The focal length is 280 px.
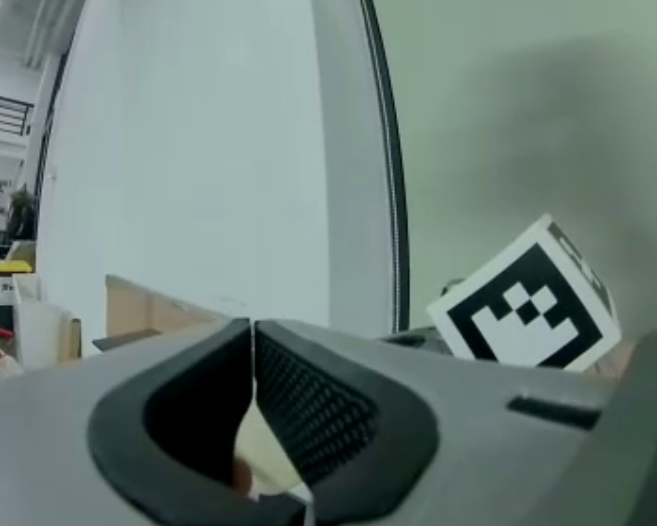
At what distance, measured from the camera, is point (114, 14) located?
0.81 m

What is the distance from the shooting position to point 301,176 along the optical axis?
1.106 ft

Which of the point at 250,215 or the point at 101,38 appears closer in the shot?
the point at 250,215

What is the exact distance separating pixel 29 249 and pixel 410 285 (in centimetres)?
318.8

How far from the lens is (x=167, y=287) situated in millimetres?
543

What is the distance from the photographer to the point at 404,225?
51.7cm

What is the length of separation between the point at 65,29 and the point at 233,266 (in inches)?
256.38

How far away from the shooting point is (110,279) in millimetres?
658

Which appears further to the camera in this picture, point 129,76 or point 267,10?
point 129,76

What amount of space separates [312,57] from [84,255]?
3.686 ft

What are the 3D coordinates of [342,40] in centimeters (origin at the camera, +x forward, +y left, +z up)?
(38.2, -4.3, 35.8)

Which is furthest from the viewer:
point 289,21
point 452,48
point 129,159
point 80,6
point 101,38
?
point 80,6

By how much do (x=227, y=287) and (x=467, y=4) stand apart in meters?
0.69

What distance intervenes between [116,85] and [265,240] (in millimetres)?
1007

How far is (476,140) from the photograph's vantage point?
17.62 inches

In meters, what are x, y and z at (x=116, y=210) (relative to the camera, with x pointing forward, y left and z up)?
(0.691, 0.630, 0.130)

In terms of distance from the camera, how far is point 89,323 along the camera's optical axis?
2.752 ft

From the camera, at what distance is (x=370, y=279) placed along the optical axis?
1.468 feet

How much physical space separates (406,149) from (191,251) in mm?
441

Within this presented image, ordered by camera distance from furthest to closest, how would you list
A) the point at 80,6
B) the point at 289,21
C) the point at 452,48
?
1. the point at 80,6
2. the point at 452,48
3. the point at 289,21

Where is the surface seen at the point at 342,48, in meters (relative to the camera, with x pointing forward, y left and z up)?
(0.381, -0.041, 0.340)

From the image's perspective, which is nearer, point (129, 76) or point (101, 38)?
point (129, 76)

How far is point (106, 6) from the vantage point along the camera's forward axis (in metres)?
0.90
